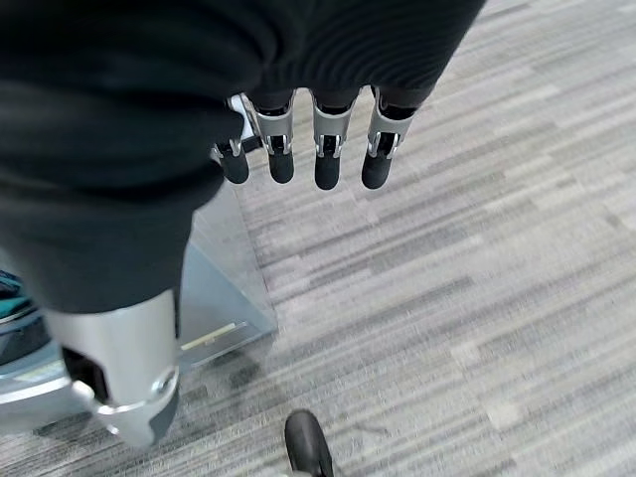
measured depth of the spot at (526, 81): 861 mm
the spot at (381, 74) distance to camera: 79 mm
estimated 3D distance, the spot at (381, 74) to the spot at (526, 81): 1064 mm
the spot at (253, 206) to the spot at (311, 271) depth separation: 106 mm
